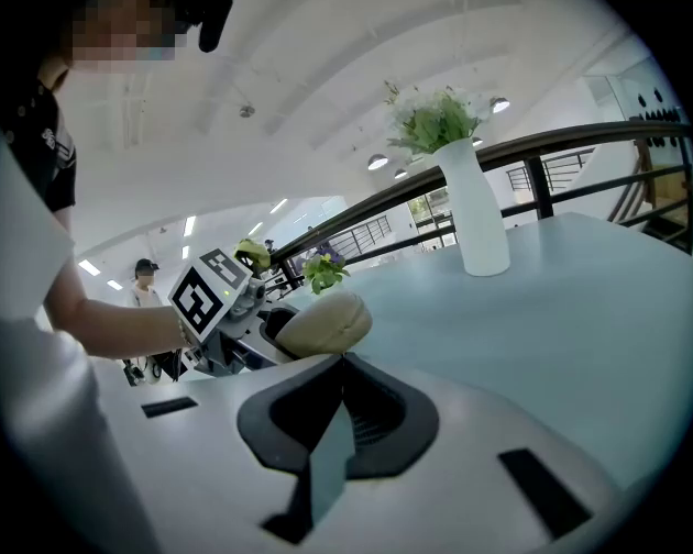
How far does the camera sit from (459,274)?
11.88 inches

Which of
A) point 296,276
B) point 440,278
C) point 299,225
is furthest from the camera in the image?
point 299,225

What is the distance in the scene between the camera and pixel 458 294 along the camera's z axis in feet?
0.82

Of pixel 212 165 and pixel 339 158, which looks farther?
pixel 339 158

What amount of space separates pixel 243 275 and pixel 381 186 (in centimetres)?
632.9

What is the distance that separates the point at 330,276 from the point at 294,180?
3.95 m

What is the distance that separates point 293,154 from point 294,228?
2.51 m

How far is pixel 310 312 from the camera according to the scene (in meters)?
0.17

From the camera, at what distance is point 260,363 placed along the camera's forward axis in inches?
5.93

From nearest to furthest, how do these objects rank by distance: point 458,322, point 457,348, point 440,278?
1. point 457,348
2. point 458,322
3. point 440,278

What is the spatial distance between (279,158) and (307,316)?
4001 millimetres

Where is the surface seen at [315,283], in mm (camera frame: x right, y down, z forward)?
(-71, 14, 371)

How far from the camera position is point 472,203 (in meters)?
0.22

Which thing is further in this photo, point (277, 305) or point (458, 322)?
point (277, 305)

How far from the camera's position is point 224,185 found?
2227 millimetres

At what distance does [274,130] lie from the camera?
8.131 ft

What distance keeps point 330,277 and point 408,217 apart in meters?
6.37

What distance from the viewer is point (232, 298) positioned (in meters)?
0.14

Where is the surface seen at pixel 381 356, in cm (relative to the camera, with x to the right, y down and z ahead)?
(4.6, 10.6, 20.7)

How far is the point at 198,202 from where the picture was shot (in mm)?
1899

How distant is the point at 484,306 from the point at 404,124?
0.30 metres

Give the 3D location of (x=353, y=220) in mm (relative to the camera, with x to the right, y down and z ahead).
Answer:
(33, -260, 736)
